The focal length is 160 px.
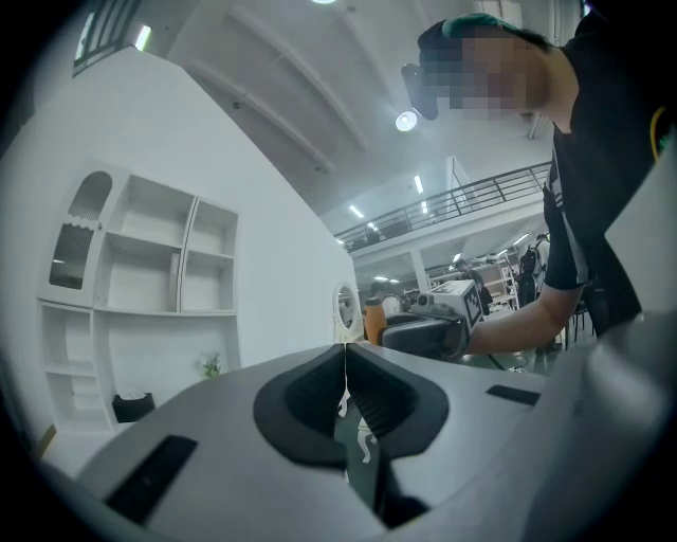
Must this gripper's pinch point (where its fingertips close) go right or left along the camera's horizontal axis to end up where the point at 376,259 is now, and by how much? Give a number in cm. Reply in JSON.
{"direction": "right", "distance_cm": 103.0}

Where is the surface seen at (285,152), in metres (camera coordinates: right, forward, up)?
(-1.687, 4.087, 3.533)

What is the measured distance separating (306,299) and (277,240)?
0.64 metres

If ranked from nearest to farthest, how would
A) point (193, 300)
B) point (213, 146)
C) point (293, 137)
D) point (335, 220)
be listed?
1. point (193, 300)
2. point (213, 146)
3. point (293, 137)
4. point (335, 220)

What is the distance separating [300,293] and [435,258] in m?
4.26

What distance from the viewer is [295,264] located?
1599 mm

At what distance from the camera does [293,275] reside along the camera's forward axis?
1526 mm

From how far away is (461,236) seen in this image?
3.37 metres

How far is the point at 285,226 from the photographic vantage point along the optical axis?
1.61m

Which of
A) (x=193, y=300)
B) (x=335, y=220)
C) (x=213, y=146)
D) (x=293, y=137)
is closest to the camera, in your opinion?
(x=193, y=300)

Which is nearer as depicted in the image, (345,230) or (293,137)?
(293,137)

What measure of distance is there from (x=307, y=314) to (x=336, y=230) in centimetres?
451.7

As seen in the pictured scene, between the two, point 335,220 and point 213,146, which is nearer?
point 213,146

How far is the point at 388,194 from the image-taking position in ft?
15.50

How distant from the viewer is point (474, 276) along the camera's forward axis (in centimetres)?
259.1

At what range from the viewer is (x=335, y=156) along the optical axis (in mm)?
4312

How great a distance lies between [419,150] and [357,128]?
1906mm

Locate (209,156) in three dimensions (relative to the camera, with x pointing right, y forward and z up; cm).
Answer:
(-108.5, 93.6, 93.9)

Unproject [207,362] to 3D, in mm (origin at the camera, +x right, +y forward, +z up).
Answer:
(-700, 625, -495)

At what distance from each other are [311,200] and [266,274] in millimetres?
4795

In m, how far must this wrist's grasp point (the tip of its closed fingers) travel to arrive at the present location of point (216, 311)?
0.84

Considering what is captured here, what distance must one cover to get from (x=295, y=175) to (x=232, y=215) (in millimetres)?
4538

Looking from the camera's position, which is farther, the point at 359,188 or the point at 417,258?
the point at 359,188

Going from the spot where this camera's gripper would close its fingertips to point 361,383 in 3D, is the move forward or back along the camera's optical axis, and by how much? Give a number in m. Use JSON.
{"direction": "back", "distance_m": 0.024}

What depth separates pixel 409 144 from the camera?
368.6 centimetres

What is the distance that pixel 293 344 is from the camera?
1270 mm

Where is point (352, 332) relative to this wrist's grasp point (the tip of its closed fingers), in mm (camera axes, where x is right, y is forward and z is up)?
(157, 1960, -815)
